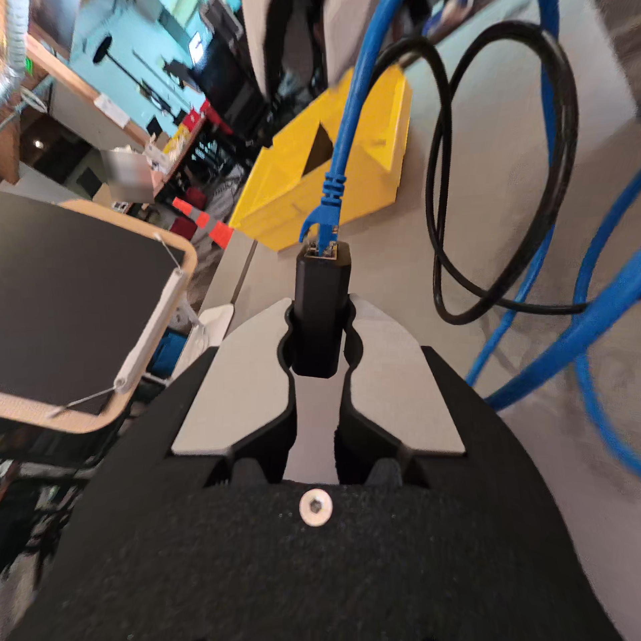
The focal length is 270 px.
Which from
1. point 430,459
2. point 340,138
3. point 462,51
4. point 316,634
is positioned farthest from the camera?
point 462,51

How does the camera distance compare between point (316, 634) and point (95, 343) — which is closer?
point (316, 634)

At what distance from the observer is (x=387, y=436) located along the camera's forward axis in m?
0.065

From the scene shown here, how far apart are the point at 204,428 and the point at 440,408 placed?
61mm

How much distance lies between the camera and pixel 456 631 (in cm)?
3.7

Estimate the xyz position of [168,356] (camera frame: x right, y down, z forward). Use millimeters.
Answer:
(-1138, 266, 2009)

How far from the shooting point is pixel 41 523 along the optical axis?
2.078 meters

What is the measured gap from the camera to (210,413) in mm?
71

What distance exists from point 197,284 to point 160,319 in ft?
9.325

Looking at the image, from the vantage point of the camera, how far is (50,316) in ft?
1.291

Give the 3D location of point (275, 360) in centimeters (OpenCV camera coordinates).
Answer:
(-1.5, 1.3, 8.8)

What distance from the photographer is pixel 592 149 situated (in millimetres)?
234

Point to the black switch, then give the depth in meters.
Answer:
[321,312], 0.110 meters

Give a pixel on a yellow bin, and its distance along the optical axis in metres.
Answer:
(287, 194), 0.387 metres

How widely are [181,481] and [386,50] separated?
153 millimetres

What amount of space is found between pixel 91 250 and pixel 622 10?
6.490 feet

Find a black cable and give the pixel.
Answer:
(447, 146)

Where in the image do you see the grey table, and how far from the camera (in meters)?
(502, 121), 0.312 meters

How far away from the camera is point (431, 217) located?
8.57 inches

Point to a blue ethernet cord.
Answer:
(350, 114)

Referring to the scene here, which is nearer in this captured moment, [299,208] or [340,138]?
[340,138]

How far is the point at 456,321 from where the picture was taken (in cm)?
16.2
